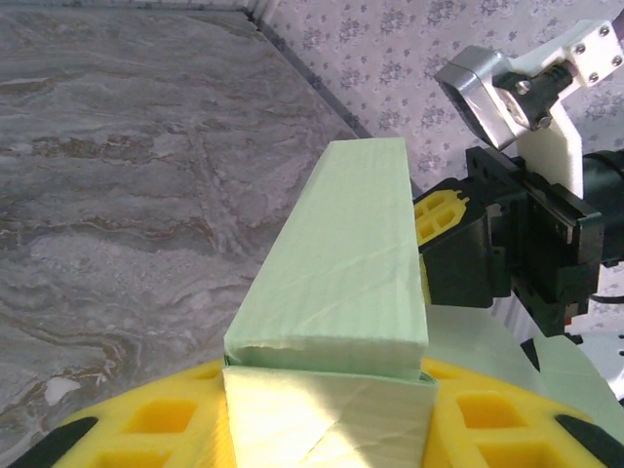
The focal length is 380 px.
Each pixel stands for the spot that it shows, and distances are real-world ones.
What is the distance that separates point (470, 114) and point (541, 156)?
1.75 inches

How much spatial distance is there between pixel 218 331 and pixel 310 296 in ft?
1.058

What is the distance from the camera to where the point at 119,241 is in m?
0.368

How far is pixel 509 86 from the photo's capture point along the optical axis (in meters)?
0.153

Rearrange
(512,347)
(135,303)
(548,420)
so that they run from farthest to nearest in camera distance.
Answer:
(135,303)
(512,347)
(548,420)

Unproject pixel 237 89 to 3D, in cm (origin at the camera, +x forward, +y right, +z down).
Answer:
(60.2, -12.5, -22.9)

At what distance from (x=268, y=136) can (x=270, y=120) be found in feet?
0.127

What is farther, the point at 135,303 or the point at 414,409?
the point at 135,303

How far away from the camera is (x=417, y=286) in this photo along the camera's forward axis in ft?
0.251

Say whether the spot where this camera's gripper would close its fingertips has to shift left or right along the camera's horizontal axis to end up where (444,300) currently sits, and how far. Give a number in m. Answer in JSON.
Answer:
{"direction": "right", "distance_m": 0.067}

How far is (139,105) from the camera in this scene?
0.475 metres

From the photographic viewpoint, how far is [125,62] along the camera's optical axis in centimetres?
50.1

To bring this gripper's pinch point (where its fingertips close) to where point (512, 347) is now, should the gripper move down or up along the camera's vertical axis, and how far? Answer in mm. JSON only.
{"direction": "down", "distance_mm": 36}

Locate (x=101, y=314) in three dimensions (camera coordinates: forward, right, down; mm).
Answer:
(325, -184, 68)

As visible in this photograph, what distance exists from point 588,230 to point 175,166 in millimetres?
416

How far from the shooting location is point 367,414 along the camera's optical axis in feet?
0.219

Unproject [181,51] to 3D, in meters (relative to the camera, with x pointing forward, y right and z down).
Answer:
(0.580, -0.206, -0.280)

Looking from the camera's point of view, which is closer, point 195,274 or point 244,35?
point 195,274

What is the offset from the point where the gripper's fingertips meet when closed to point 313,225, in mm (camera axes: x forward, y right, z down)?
(9, -2, -37)

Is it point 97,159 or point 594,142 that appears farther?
point 594,142

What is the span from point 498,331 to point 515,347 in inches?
0.53

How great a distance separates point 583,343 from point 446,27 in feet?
1.726

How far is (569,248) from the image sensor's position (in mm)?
165

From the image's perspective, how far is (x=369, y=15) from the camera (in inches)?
27.58

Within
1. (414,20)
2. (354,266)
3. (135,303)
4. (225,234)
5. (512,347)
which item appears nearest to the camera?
(354,266)

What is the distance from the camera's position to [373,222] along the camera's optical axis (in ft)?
0.332

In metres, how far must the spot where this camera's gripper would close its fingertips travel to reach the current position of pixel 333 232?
0.036
